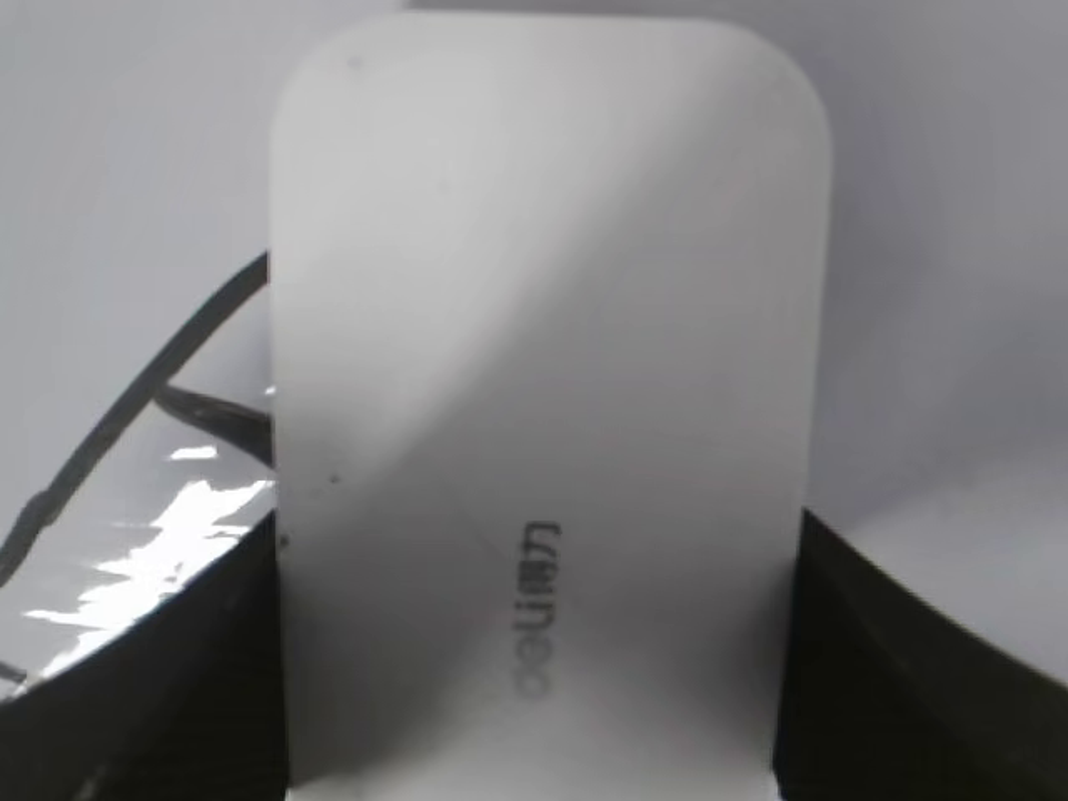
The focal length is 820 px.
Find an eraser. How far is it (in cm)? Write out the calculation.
Position in the image: (543, 384)
Endpoints: (274, 406), (811, 406)
Apparent size = 811 − 274 = 537 px
True size ≈ 5.8 cm
Depth = focal length × true size / apparent size = 820 × 5.8 / 537 = 8.9 cm
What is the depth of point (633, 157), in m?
0.08
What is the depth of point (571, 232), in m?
0.09
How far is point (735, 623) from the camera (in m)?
0.09
